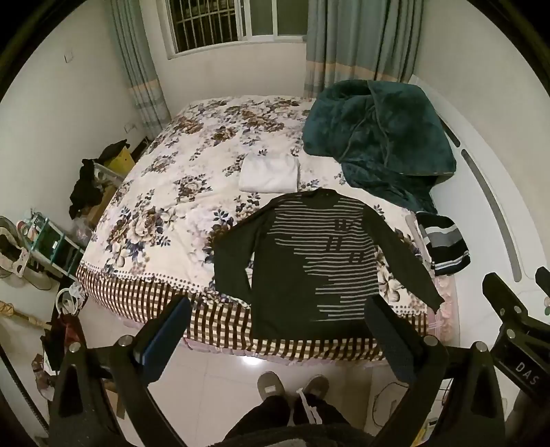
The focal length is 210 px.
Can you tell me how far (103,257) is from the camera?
712 mm

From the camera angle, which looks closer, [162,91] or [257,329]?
[257,329]

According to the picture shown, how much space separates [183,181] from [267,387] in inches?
44.22

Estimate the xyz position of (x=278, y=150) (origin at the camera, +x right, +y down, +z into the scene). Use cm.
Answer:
(-0.1, -42.8, 103.2)

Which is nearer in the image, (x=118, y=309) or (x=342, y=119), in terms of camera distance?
(x=118, y=309)

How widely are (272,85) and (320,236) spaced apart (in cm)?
151.1

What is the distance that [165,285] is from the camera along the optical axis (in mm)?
664

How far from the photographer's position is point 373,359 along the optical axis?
0.553 m

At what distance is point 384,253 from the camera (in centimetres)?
73.2

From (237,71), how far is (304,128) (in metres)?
1.075

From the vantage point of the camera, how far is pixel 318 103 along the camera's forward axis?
1.037 meters

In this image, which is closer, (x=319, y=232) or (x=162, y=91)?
(x=319, y=232)

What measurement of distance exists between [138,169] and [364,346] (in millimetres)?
1464

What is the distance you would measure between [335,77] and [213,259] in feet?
5.376

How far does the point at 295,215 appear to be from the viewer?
83.5cm

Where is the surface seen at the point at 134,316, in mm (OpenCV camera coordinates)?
(-551, 322, 625)

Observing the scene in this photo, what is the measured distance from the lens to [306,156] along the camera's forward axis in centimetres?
100.7

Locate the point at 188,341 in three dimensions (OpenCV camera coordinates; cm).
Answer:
(-33.5, 40.3, 66.1)

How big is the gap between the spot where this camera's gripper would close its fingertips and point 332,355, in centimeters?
57.7

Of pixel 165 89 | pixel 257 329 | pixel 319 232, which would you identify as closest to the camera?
pixel 257 329

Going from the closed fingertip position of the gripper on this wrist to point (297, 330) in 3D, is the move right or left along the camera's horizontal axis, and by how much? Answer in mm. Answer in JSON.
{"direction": "right", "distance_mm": 60}

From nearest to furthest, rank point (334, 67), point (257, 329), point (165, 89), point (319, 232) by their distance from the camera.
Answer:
1. point (257, 329)
2. point (319, 232)
3. point (334, 67)
4. point (165, 89)

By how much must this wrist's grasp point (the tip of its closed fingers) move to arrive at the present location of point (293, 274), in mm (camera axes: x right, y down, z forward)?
(49, 105, 569)

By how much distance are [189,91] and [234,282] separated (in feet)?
6.499

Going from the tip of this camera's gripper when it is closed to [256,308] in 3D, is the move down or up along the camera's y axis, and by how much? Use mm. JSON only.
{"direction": "down", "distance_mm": 203}

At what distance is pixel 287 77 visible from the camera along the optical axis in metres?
1.428

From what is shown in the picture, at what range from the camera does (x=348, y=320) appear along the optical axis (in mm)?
606
